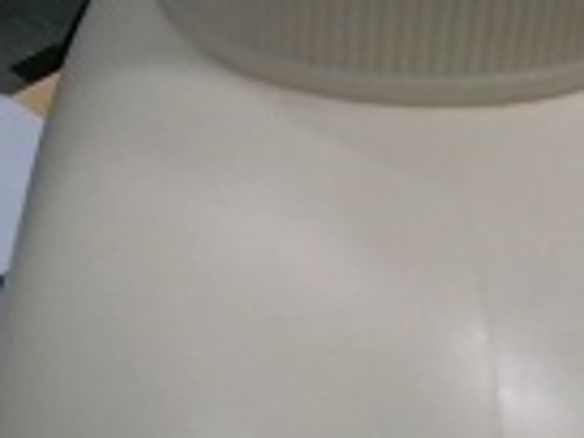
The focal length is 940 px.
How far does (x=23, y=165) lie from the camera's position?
48.3cm

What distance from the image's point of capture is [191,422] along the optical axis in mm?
61

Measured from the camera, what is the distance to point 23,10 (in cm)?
172.9

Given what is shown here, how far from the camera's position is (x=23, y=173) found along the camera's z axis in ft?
1.571

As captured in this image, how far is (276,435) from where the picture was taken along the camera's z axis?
2.35 inches

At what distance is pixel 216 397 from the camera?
0.202 ft

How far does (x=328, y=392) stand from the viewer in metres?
0.061

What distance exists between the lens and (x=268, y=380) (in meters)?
0.062
